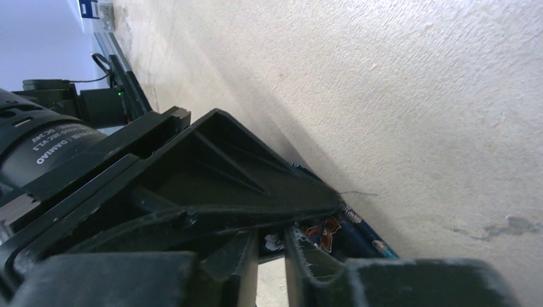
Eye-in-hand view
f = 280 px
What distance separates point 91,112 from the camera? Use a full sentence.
Looking through the camera, point 91,112 is about 410 mm away.
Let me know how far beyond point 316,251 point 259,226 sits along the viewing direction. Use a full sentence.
From the camera, point 259,226 is more distant than point 316,251 by 31 mm.
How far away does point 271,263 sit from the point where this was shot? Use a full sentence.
The distance from the camera to point 271,263 comes out to 227 mm.
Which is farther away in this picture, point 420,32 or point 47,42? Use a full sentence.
Of the two, point 420,32 and point 47,42, the farther is point 47,42.
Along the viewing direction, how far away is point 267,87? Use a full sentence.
Point 267,87 is at a depth of 177 mm.
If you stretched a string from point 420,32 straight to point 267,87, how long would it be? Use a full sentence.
The vector from point 420,32 to point 267,87 has a length of 96 mm.
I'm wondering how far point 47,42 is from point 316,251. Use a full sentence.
Point 316,251 and point 47,42 are 764 mm apart.
